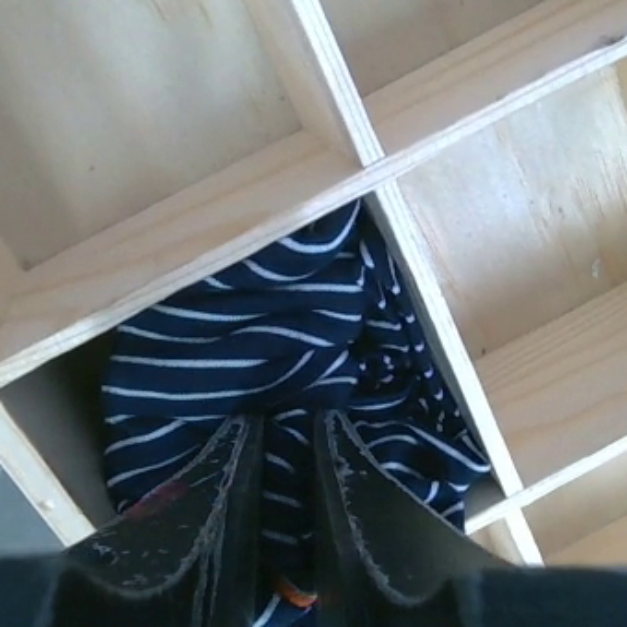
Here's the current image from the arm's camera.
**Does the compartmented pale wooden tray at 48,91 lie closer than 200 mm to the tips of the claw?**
Yes

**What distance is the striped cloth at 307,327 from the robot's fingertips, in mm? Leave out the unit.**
26

